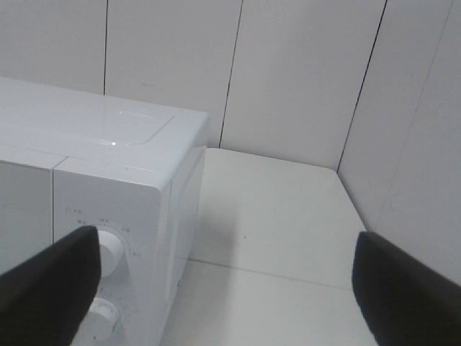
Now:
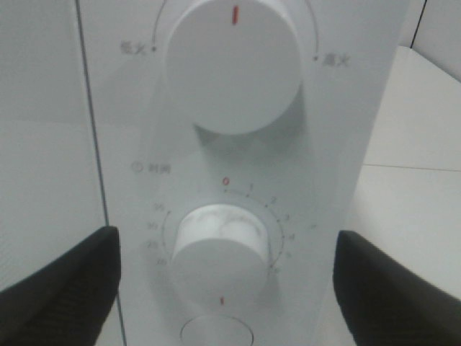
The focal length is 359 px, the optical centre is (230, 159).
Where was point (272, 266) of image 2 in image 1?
[122, 326]
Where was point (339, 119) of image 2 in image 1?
[141, 271]
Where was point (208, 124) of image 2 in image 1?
hidden
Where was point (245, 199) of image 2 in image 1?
[109, 296]
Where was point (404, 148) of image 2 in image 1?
[282, 257]
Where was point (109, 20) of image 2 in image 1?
[64, 235]
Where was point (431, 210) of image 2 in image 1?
[274, 305]
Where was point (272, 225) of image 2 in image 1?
[120, 308]
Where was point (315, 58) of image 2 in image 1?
[130, 252]
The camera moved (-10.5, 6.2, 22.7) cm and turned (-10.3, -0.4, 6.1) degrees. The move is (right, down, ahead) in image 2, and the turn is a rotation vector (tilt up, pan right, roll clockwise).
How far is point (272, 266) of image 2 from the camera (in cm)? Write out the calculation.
Same point in image 1: (122, 326)
Lens distortion: small
Corrected for the turn = (122, 326) rotated by (10.3, 0.4, -6.1) degrees = (145, 262)
Parallax in x = 145 - 272 = -127 px
Pixels from centre = 145 - 230 = -85 px
Depth = (focal length * move right - pixels from centre * move ahead) / parallax = (359 * (-10.5) - (-85) * 22.7) / (-127) = (-3769.5 - (-1929.5)) / (-127) = -1840 / (-127) = 14.5 cm
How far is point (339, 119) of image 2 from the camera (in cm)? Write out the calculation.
Same point in image 1: (141, 271)
Lens distortion: small
Corrected for the turn = (141, 271) rotated by (10.3, 0.4, -6.1) degrees = (156, 211)
Parallax in x = 156 - 339 = -183 px
Pixels from centre = 156 - 230 = -74 px
Depth = (focal length * move right - pixels from centre * move ahead) / parallax = (359 * (-10.5) - (-74) * 22.7) / (-183) = (-3769.5 - (-1679.8)) / (-183) = -2089.7 / (-183) = 11.4 cm
